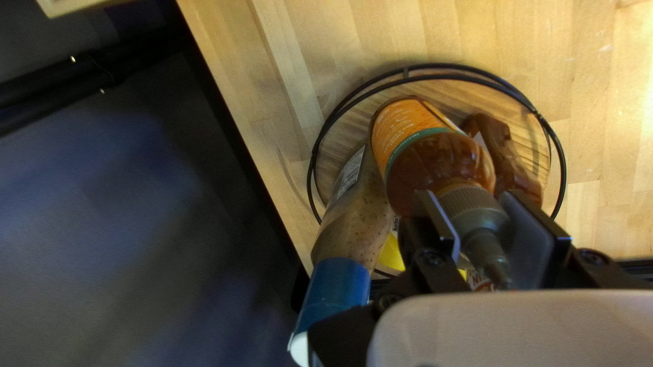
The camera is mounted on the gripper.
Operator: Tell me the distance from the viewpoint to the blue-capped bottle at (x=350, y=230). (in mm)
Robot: About 252 mm.
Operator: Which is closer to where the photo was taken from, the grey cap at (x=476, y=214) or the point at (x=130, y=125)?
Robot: The closer one is the grey cap at (x=476, y=214).
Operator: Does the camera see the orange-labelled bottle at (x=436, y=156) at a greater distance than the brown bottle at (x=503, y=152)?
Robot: no
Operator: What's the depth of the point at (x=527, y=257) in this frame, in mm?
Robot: The camera is 133 mm from the point at (x=527, y=257).
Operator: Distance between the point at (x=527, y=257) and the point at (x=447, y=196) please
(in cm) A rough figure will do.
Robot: approx 4 cm
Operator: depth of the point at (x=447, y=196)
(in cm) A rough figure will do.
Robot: 15 cm or so.
